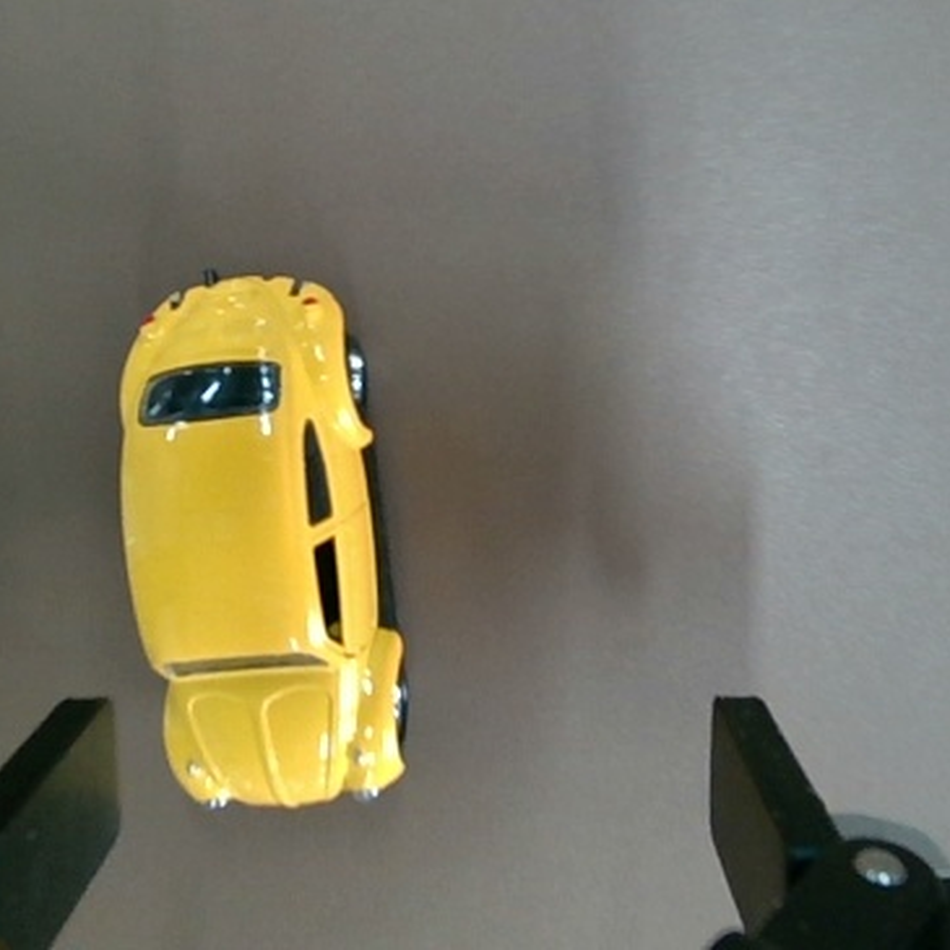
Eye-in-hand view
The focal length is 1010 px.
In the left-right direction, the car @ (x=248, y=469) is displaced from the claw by 3.0 centimetres left.
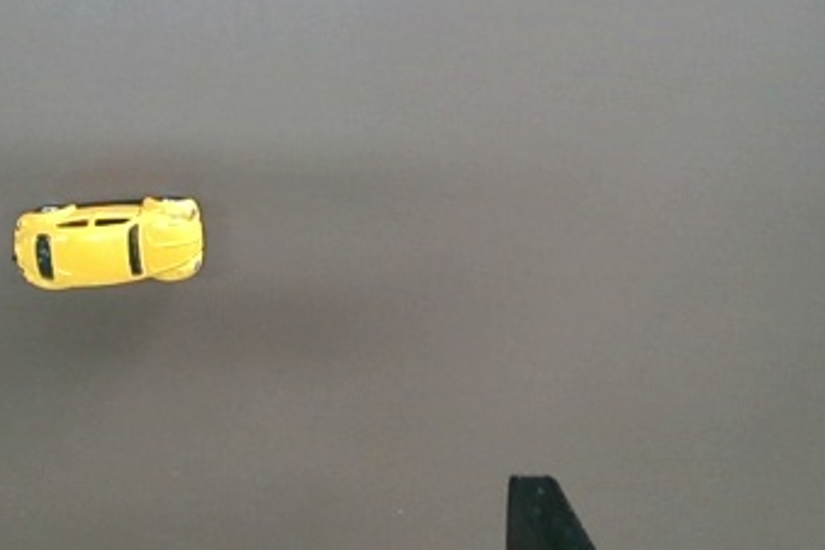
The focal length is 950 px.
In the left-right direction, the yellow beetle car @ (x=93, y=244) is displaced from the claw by 9.9 centimetres left.
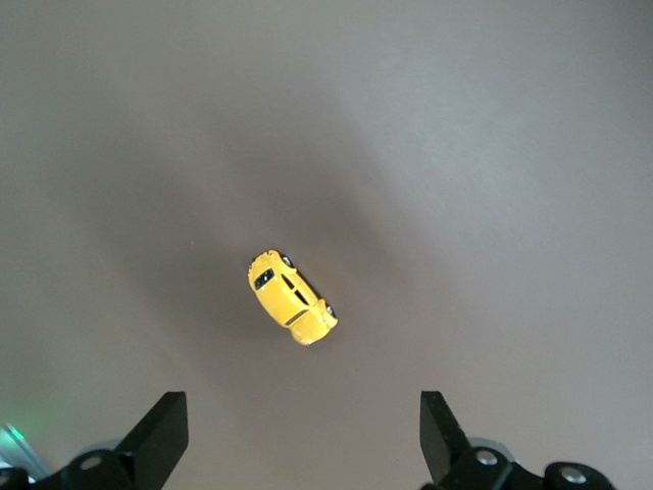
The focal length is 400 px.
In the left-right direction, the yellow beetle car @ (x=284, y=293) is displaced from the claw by 3.4 centimetres left.
